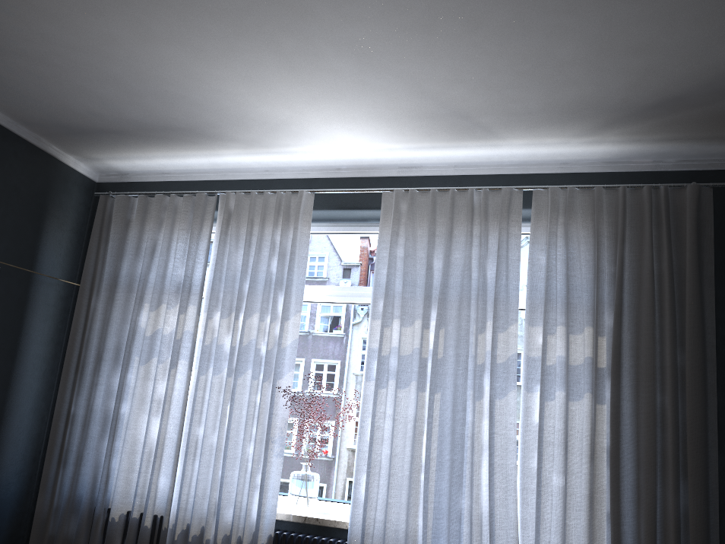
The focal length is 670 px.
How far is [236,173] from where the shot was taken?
4.64m

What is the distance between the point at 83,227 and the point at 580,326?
3.47m

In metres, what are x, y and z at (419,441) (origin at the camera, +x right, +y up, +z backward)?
(0.31, -0.91, -3.61)

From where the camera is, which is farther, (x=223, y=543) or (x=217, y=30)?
(x=223, y=543)

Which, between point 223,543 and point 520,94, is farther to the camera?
point 223,543

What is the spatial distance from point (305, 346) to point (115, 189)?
1865 mm

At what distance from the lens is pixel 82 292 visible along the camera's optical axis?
453cm

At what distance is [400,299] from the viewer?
3.91m

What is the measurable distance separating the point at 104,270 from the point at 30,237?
19.7 inches

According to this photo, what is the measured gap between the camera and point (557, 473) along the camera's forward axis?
135 inches

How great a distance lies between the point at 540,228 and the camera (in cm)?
379

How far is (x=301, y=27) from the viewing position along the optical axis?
9.69 feet

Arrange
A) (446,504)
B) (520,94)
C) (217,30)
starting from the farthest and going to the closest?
(446,504) > (520,94) > (217,30)

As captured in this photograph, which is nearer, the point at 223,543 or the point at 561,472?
the point at 561,472

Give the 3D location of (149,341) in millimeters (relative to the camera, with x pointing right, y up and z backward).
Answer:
(-1358, -446, -4295)

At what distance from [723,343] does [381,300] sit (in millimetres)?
1851

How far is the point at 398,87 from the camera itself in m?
3.36

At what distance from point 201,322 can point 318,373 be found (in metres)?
0.80

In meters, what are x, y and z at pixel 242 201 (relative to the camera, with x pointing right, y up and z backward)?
(-0.78, 0.46, -4.38)

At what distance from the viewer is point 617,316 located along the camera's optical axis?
3.51 metres

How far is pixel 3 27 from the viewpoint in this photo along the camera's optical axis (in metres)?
3.19

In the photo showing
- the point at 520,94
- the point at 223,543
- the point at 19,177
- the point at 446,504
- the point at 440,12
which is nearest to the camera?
the point at 440,12

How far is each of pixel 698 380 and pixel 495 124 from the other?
65.4 inches
